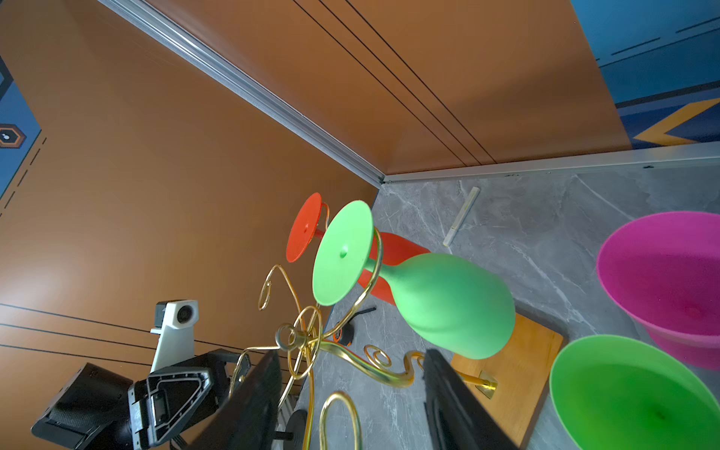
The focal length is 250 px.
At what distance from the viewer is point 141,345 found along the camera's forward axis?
613mm

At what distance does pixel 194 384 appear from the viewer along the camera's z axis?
11.05 inches

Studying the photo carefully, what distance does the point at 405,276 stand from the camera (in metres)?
0.20

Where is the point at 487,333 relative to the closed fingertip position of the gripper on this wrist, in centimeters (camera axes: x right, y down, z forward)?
(10.5, 3.2, 9.8)

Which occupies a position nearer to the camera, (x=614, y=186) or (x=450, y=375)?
(x=450, y=375)

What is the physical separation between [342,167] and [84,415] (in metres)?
0.72

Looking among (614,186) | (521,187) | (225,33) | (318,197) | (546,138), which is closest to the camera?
(318,197)

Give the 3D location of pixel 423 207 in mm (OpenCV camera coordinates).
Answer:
(183, -24, 641)

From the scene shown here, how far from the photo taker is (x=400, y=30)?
35.8 centimetres

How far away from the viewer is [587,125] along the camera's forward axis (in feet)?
1.21

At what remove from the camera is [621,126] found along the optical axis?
348 millimetres

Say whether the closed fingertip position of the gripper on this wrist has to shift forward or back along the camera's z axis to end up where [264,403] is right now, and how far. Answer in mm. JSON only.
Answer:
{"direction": "back", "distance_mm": 17}

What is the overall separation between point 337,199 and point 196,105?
1.473 ft

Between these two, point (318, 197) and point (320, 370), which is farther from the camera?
point (320, 370)

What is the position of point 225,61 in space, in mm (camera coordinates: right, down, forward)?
(-314, -366, 631)

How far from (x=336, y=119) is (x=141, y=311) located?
656mm

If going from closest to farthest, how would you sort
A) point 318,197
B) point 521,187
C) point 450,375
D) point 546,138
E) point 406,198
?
1. point 450,375
2. point 318,197
3. point 546,138
4. point 521,187
5. point 406,198

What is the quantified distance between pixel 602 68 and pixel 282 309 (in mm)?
818

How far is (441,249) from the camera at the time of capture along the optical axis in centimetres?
54.5

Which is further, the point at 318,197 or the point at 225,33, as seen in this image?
the point at 225,33

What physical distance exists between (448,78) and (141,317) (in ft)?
2.68

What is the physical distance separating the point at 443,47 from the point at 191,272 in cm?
71.5

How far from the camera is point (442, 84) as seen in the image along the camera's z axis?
0.41m

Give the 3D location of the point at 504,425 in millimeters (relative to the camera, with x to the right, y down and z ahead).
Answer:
(199, 253, 328)

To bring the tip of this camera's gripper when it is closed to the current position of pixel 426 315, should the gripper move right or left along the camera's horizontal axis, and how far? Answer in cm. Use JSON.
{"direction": "right", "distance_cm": 5.7}

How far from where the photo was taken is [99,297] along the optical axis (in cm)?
56.8

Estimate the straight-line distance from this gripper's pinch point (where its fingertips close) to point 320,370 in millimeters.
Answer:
719
